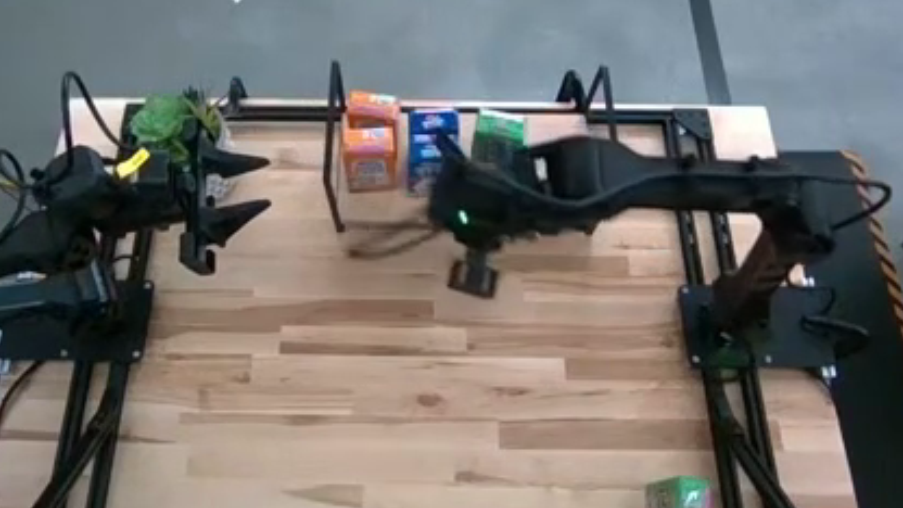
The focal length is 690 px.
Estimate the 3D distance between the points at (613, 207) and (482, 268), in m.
0.183
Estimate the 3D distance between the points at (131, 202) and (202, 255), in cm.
10.3
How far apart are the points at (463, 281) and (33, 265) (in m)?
0.488
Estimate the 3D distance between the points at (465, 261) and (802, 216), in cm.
32.4
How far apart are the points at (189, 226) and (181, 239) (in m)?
0.021
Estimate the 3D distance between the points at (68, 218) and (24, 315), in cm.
20.2
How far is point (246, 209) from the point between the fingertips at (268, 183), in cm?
4.0
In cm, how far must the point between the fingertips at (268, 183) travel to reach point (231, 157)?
5.4
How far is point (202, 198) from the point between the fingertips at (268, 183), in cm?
7.8
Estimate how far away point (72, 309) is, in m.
0.893
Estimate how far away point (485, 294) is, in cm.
75.6
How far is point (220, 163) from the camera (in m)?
0.794
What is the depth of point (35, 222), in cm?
78.6
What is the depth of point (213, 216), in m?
0.759
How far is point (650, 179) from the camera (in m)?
0.619
